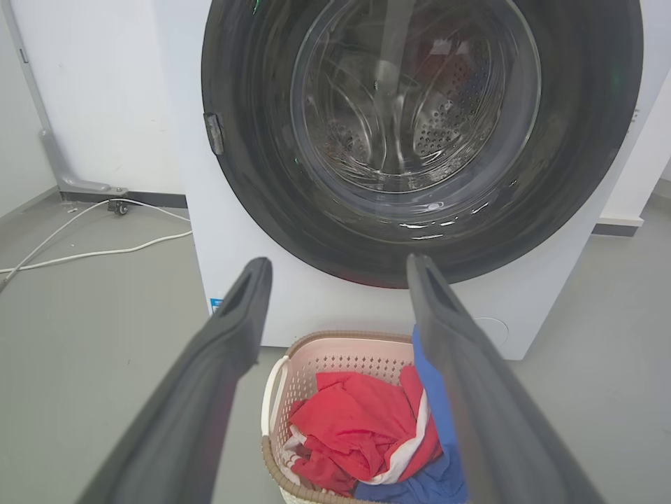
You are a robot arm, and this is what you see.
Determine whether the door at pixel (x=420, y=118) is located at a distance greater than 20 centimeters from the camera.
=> yes
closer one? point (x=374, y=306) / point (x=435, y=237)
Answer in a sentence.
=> Looking at point (x=374, y=306) and point (x=435, y=237), what sits nearer the lens is point (x=435, y=237).
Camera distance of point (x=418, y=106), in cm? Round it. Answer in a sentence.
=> The camera depth at point (x=418, y=106) is 44 centimeters.
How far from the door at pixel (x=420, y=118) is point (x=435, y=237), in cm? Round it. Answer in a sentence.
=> The actual distance between point (x=435, y=237) and the door at pixel (x=420, y=118) is close to 16 centimeters.
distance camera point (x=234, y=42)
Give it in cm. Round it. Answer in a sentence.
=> The distance between the lens and point (x=234, y=42) is 36 centimeters.
